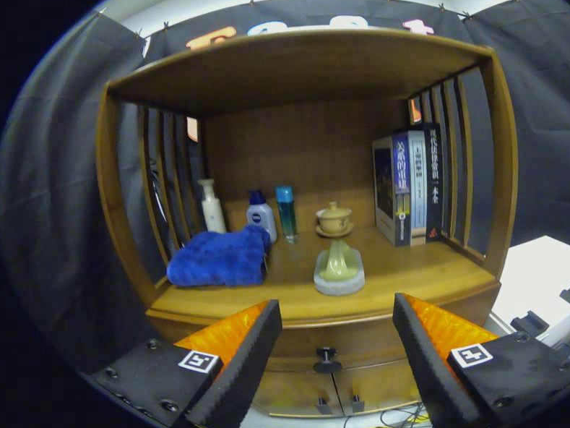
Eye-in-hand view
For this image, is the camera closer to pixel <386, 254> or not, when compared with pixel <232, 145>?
yes
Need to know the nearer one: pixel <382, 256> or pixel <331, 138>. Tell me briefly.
The nearer one is pixel <382, 256>.
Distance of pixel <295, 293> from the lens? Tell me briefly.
Roughly 0.340m from the viewpoint.
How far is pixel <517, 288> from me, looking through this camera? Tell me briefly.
It's 0.326m away.
